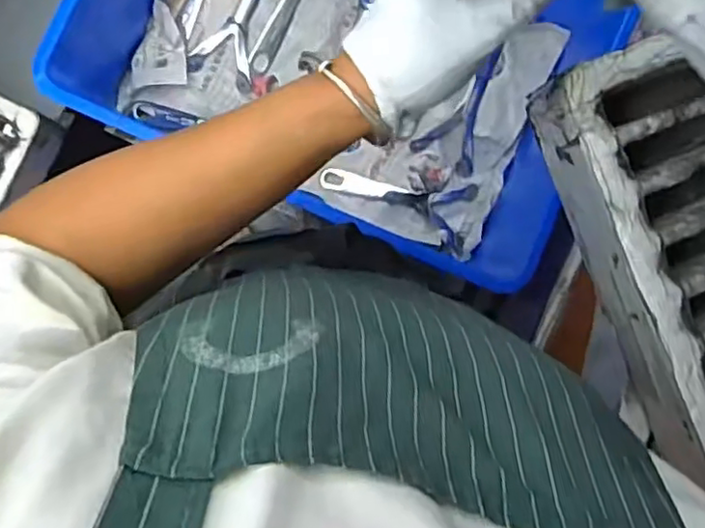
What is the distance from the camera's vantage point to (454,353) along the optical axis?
0.311 meters

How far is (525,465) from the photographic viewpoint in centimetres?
26.6

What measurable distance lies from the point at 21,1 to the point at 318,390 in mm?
706

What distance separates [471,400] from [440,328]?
50mm

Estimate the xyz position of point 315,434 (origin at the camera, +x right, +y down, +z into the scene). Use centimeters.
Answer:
(-1.3, 5.9, 23.3)

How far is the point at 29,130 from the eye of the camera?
64.1cm

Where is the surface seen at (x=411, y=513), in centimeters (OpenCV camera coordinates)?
(2.0, 8.2, 22.3)

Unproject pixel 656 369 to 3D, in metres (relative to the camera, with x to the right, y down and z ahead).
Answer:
(0.195, 0.066, 0.415)

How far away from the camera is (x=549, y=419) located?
29.1 centimetres

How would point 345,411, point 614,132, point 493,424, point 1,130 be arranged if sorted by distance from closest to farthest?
point 345,411, point 493,424, point 614,132, point 1,130

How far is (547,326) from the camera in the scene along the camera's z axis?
72.4cm

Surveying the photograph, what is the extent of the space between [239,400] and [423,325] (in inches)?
4.64

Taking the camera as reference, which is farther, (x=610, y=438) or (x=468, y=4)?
(x=610, y=438)

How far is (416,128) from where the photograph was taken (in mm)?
769

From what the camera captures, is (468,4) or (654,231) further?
(654,231)

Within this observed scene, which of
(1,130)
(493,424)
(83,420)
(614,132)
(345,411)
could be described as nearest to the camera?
(83,420)

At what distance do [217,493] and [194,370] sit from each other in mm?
58

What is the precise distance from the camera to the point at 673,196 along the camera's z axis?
45.7cm

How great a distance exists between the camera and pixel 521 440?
0.905 ft

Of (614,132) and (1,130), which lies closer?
(614,132)

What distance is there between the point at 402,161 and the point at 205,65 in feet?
0.896

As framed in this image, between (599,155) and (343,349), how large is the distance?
0.705 ft

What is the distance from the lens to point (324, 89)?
0.296m
